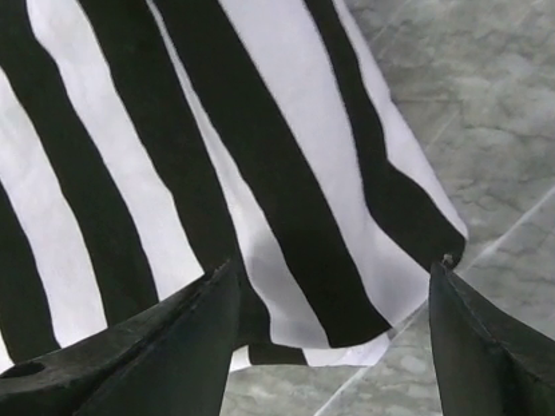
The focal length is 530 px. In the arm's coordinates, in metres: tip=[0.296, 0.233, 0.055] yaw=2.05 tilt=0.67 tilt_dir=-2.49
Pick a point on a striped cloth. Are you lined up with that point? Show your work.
Striped cloth: pixel (150, 99)
Going straight down, the gripper lands at: (331, 276)
Offset right in the picture ~ -0.052 m
Offset up in the picture ~ 0.049 m
Picture right, in the arm's axes = (cos(yaw), sin(yaw)) = (cos(2.05), sin(2.05)) = (-0.461, 0.887)
Picture up, in the arm's axes = (-sin(yaw), cos(yaw)) = (-0.887, -0.461)
Move = offset right * picture right + offset up * picture up = -0.052 * (-0.461, 0.887) + 0.049 * (-0.887, -0.461) = (-0.019, -0.069) m
Target = tip + move = (0.296, 0.233) + (-0.019, -0.069) = (0.277, 0.164) m
Length of the move = sqrt((-0.019)**2 + (-0.069)**2) = 0.072 m
Lined up (within 0.02 m)? 0.072 >= 0.02, so no
